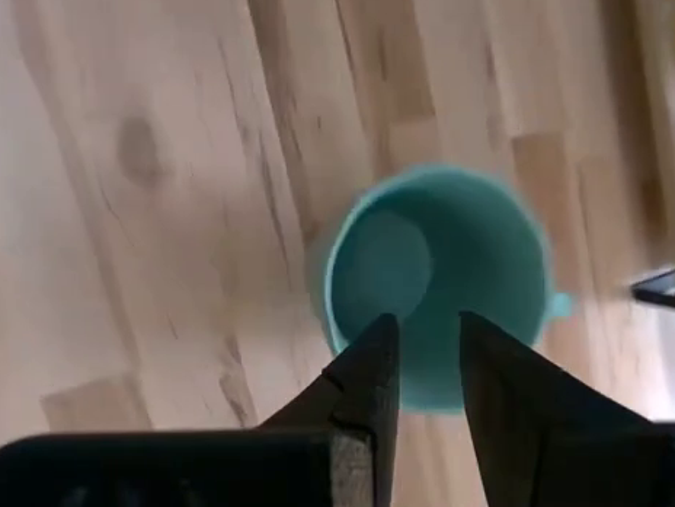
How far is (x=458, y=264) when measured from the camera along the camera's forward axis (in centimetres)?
22.2

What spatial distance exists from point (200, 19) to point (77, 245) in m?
0.12

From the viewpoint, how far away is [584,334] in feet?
0.95

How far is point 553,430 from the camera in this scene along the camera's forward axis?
0.06 meters

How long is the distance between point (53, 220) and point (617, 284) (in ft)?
1.06

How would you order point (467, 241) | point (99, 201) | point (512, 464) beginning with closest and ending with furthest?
point (512, 464) → point (467, 241) → point (99, 201)

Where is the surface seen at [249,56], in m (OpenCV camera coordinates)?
(-0.043, -0.098, 0.241)

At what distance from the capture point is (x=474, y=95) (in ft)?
0.87

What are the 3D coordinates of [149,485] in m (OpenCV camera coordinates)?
(-0.014, 0.018, 0.037)

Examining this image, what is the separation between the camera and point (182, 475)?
0.121 feet

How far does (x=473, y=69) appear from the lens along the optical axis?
0.27 meters

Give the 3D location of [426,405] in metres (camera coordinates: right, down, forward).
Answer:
(0.032, 0.053, 0.164)

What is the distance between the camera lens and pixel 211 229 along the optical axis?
24.2 cm

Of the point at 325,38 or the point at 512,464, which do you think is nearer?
the point at 512,464

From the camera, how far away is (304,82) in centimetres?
24.7

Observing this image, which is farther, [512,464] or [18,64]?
[18,64]

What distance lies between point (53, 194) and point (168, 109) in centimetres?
6.4

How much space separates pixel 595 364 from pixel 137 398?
0.27 metres

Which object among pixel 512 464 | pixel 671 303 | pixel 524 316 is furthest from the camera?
pixel 671 303

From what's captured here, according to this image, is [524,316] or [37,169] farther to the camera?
[37,169]

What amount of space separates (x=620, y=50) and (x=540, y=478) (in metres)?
0.32

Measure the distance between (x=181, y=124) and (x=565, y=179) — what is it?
0.22 m

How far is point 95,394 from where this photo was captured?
0.23m
